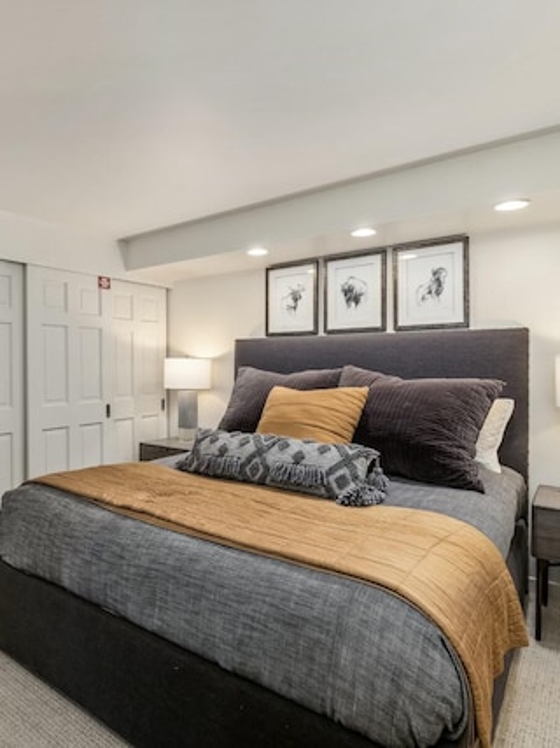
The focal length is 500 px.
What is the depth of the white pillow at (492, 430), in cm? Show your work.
Endpoints: (501, 397), (487, 469)
True span ≈ 38.6 cm
Apparent span = √((501 - 487)² + (469 - 397)²) = 73 px
Distance = focal length × true span / apparent span = 500 × 38.6 / 73 = 264.4 cm
